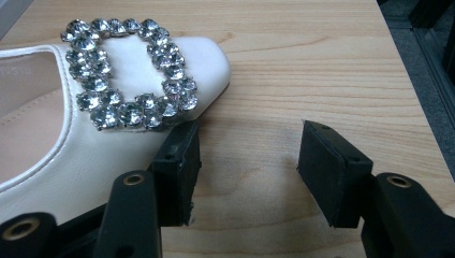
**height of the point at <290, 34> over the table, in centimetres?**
about 0.0 centimetres

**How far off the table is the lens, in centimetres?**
about 10.8 centimetres

